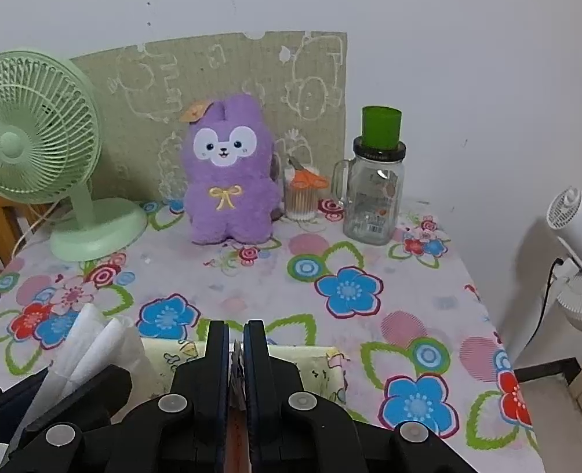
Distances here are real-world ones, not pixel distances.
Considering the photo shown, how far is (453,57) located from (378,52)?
0.13 metres

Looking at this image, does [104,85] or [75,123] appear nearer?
[75,123]

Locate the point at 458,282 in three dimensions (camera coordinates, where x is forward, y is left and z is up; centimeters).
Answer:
(43.6, -22.4, -5.9)

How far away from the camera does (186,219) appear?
56.0cm

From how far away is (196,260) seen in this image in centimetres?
47.2

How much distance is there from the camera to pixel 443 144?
1.880ft

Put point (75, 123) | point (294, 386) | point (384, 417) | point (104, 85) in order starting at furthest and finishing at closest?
1. point (104, 85)
2. point (75, 123)
3. point (384, 417)
4. point (294, 386)

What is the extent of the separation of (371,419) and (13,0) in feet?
2.63

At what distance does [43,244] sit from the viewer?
1.634ft

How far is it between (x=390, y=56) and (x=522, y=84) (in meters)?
0.27

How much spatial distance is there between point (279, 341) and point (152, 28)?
485 millimetres

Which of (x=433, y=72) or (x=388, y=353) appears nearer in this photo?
(x=388, y=353)

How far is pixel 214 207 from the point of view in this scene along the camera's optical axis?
18.72 inches

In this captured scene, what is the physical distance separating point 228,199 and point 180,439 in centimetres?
42.3

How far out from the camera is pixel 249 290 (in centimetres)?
42.5

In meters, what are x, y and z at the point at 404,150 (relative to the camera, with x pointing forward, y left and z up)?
(0.439, -0.149, 0.110)

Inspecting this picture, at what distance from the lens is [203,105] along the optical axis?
1.656 ft

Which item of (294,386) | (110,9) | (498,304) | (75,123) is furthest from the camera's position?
(498,304)

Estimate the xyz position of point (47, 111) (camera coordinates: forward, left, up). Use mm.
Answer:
(311, 264, 143)

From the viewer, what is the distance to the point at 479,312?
1.279ft

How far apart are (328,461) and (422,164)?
60.5 centimetres

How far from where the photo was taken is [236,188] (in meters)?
0.47
